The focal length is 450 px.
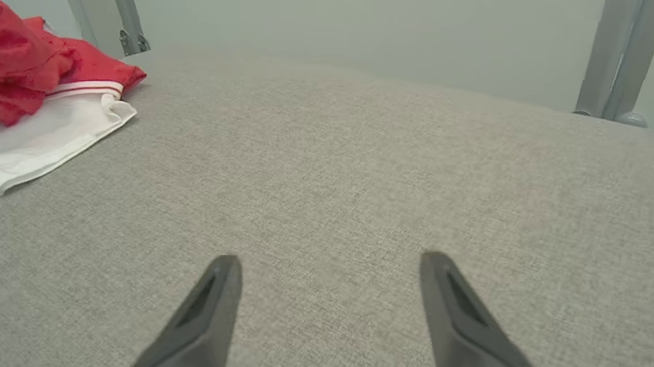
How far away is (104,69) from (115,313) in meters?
0.28

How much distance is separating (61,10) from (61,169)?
2.730 ft

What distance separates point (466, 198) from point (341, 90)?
18.9cm

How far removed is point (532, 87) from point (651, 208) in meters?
0.48

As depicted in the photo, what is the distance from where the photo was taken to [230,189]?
0.28 m

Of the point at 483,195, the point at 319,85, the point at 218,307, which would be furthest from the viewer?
the point at 319,85

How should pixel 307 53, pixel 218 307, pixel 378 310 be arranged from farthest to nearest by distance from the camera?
pixel 307 53
pixel 378 310
pixel 218 307

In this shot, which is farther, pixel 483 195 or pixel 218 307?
pixel 483 195

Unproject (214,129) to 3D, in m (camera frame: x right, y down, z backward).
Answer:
(-0.085, -0.040, -0.346)

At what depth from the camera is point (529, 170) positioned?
0.899ft

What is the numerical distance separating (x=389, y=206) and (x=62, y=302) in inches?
6.89

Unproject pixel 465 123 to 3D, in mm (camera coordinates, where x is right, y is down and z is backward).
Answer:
(101, -43, -337)

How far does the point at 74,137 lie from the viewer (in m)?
0.35

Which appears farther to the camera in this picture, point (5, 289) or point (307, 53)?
point (307, 53)

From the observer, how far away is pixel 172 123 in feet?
1.19

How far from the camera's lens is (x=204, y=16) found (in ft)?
3.18

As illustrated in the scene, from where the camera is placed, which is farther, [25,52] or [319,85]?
[319,85]

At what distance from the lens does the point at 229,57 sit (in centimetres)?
51.2

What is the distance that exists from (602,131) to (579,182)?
0.09 m

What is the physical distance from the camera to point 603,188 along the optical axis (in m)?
0.26

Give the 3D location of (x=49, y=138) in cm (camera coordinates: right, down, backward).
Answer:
(-21.9, -3.5, -35.3)

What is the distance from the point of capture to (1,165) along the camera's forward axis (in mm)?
311

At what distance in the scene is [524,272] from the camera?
0.20 m
